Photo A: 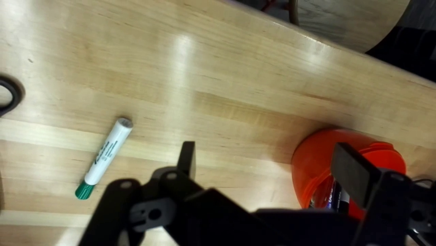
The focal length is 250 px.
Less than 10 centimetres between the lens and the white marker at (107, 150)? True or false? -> False.
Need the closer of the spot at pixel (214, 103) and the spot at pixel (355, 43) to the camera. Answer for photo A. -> spot at pixel (214, 103)
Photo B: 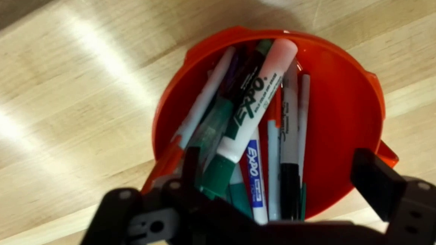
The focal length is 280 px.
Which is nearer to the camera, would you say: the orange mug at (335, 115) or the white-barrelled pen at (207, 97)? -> white-barrelled pen
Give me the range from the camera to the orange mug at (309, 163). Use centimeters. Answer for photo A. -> 31.8
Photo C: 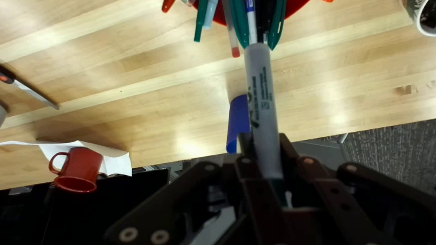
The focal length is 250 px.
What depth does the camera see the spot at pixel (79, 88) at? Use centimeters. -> 43.8
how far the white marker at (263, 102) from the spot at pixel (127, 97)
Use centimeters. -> 36.2
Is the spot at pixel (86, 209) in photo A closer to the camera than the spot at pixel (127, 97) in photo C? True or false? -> True.
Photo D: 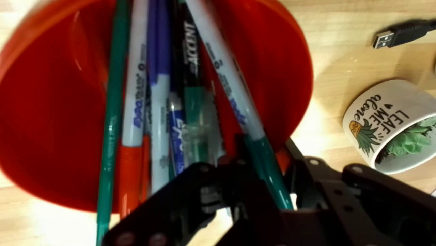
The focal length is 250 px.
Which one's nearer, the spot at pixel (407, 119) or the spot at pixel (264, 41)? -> spot at pixel (264, 41)
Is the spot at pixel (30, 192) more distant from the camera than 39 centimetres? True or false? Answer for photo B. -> False.
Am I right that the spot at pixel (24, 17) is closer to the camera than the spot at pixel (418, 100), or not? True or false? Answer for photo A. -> True.
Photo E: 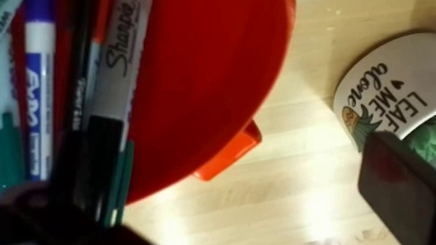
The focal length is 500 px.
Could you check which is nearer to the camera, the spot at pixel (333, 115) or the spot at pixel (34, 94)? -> spot at pixel (34, 94)
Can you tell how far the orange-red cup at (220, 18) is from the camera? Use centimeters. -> 18.6
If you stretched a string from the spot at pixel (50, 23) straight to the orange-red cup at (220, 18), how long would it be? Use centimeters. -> 6.2
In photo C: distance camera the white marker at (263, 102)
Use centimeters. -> 15.4
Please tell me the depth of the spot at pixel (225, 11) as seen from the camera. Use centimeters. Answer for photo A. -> 24.7
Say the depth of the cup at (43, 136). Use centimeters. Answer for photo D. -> 14.2
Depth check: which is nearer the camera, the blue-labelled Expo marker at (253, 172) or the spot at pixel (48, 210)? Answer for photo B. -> blue-labelled Expo marker at (253, 172)
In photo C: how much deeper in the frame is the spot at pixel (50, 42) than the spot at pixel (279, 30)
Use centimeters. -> 10.7
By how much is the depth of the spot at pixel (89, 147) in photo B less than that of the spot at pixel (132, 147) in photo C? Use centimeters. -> 34.3
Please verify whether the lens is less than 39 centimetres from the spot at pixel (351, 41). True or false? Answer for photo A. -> False.
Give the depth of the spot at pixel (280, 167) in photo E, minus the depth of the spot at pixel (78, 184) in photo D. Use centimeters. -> 21.9
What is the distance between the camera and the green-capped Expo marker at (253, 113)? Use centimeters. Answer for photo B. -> 16.5
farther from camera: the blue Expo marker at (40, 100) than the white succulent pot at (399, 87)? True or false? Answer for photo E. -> False.
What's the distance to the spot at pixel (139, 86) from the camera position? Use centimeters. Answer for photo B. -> 23.1
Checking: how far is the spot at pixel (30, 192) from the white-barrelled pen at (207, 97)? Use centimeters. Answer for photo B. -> 24.0
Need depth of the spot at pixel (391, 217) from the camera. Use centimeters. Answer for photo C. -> 10.2
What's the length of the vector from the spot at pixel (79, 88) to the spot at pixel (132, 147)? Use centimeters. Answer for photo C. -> 20.8
